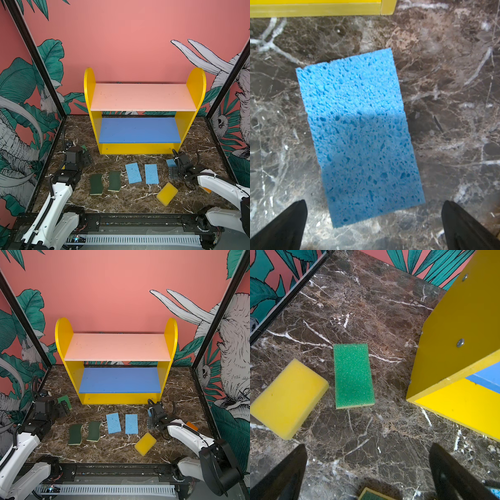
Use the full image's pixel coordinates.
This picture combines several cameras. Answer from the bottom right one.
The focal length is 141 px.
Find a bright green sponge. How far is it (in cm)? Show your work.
Location: (353, 376)
Endpoints: (353, 343), (355, 407)
Size in the image = √((355 - 353)² + (407 - 343)²) = 64 px
Actual size ≈ 11.6 cm
Depth = focal length × actual size / size in the image = 141 × 11.6 / 64 = 25.6 cm
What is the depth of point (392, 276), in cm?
41.3
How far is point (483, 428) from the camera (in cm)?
27.2
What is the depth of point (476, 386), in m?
0.30
